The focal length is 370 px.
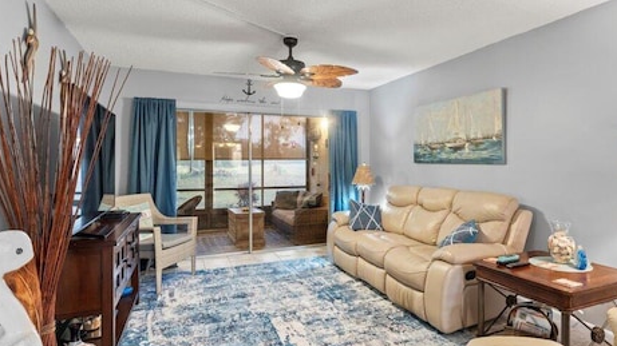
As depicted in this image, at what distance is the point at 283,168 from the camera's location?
585 centimetres

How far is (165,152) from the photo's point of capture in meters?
5.05

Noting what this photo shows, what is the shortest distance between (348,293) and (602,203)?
7.64 feet

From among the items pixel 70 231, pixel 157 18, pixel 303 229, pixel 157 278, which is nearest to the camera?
pixel 70 231

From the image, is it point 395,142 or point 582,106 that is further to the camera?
point 395,142

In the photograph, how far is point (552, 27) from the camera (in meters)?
2.81

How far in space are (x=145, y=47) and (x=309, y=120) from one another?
2608 millimetres

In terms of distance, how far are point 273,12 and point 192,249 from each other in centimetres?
275

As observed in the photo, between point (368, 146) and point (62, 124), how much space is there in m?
4.66

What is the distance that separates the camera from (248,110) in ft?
17.7

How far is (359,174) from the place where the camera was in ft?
17.3

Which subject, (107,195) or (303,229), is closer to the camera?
(107,195)

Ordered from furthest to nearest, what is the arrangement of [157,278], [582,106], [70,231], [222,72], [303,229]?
[303,229] > [222,72] > [157,278] > [582,106] > [70,231]

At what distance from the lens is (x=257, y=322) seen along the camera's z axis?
3123 mm

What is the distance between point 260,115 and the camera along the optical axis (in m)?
5.54

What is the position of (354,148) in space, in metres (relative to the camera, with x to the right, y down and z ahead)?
(0.74, -0.38, 5.80)

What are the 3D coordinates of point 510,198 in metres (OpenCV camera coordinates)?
(1.81, 0.23, 3.12)

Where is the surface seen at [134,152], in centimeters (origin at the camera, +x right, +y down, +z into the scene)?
(-213, -26, 495)

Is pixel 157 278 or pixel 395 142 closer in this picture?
pixel 157 278

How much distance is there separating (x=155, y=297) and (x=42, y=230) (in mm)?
2224

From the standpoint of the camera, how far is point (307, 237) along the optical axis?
5850 millimetres

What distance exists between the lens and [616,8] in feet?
7.65

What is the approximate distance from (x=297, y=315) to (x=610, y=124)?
2.84 m
